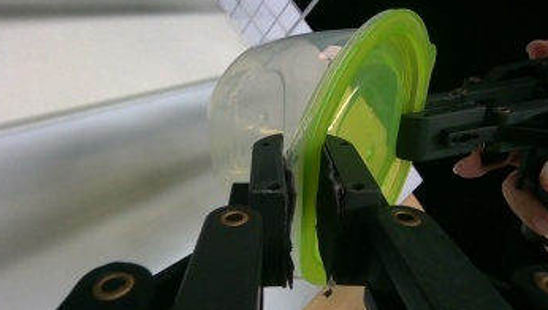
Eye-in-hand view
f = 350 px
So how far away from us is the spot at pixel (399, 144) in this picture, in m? 0.17
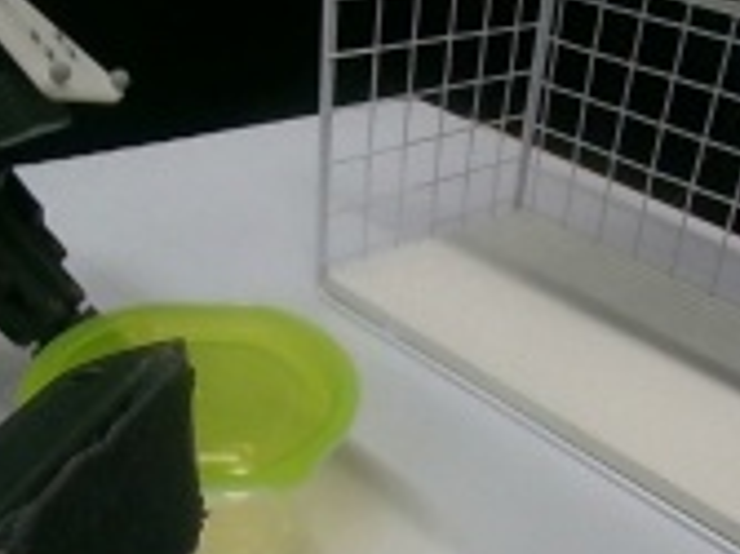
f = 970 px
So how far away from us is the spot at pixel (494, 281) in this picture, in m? 0.50
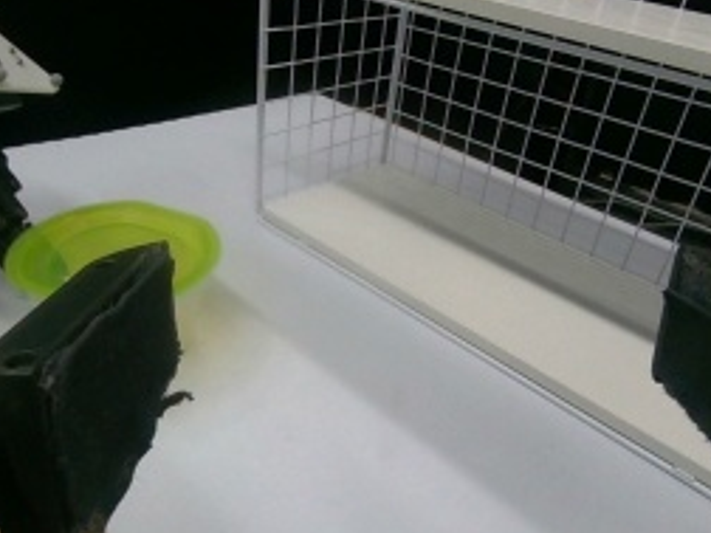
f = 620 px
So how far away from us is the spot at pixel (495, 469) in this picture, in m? 0.31
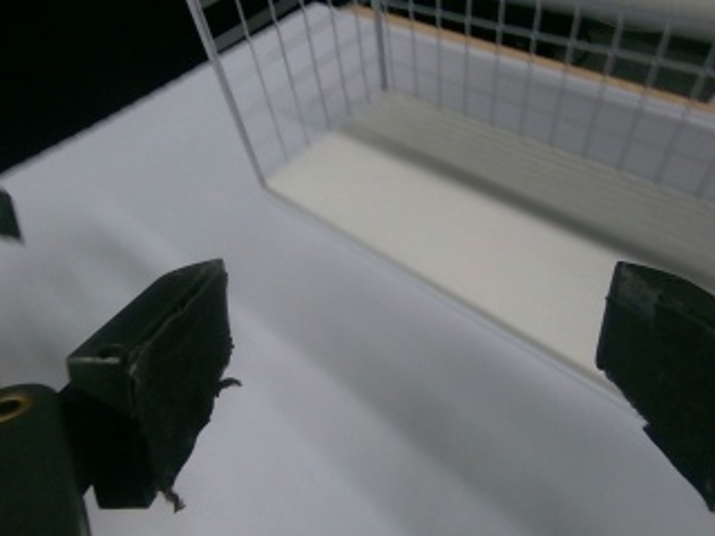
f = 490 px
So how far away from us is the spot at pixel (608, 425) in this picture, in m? 0.24
